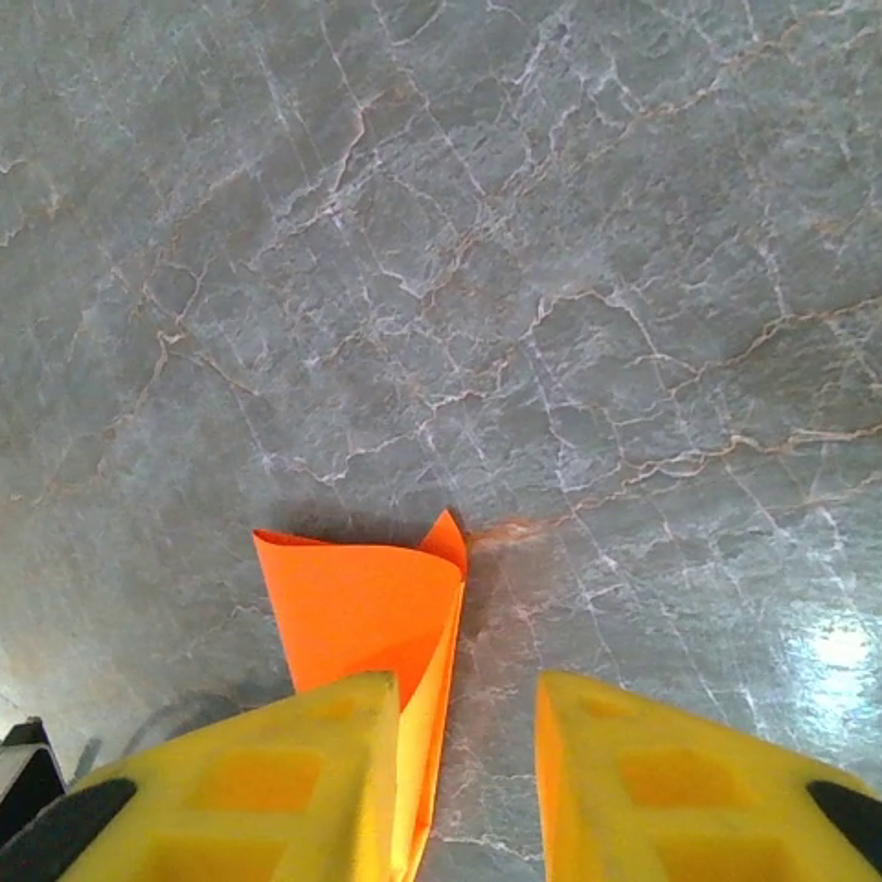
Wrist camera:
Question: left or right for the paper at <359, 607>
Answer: Left.

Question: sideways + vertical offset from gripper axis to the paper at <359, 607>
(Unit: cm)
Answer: Left 2.8 cm, then down 5.0 cm.

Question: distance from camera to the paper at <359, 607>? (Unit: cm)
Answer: About 18.7 cm.

